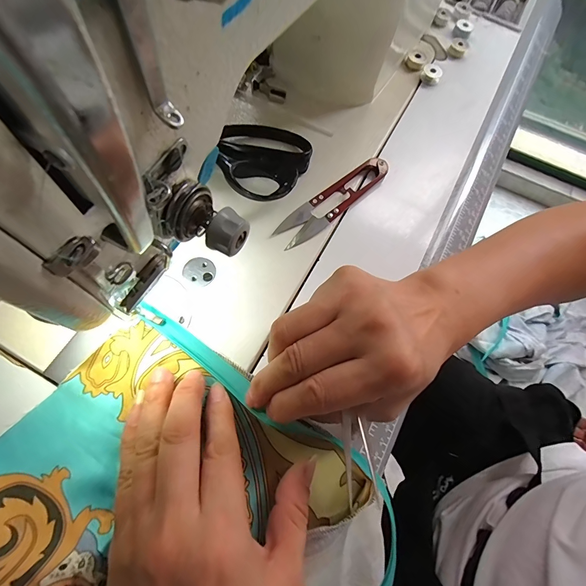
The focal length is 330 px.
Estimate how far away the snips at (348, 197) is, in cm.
28.0
